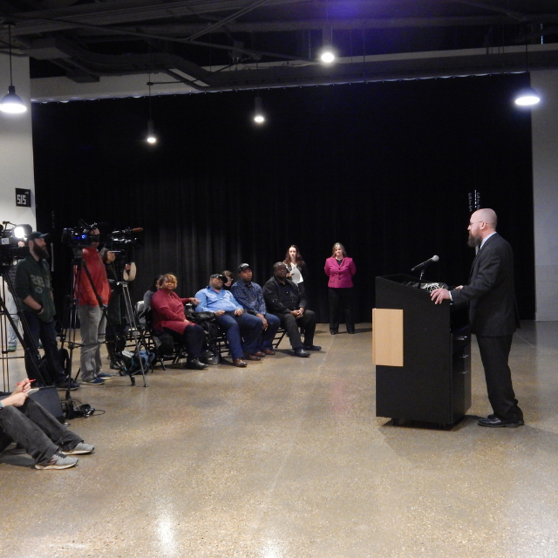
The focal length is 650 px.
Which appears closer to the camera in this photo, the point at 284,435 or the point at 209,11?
the point at 284,435

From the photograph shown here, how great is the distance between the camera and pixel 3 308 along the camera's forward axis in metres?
4.51

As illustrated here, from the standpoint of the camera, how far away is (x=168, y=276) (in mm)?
7074

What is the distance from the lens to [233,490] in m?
3.30

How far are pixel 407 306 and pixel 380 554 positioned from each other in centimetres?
198

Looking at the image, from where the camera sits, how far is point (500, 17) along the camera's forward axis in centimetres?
875

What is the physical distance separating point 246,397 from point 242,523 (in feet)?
8.46

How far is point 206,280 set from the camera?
11289 millimetres

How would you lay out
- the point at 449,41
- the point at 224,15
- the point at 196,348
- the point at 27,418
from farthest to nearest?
the point at 449,41 > the point at 224,15 > the point at 196,348 > the point at 27,418

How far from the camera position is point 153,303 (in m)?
6.96

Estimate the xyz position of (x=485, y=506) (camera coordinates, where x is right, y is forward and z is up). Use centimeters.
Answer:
(96, 303, -106)

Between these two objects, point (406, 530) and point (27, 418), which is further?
point (27, 418)

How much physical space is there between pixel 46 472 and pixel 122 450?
510 mm

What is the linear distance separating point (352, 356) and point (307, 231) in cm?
389

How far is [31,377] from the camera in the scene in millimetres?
5543

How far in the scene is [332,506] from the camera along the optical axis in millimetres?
3076

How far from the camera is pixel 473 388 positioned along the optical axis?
5574 mm

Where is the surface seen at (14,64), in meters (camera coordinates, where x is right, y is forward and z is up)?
(-3.72, 9.10, 3.02)

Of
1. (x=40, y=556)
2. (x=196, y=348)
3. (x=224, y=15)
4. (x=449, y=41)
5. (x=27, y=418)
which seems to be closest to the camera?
(x=40, y=556)

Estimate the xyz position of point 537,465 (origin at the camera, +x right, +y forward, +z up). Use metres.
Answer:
(1.43, 3.57, -1.03)

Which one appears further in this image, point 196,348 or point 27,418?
point 196,348

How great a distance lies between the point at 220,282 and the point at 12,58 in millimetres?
4615

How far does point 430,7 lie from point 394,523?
7.70m
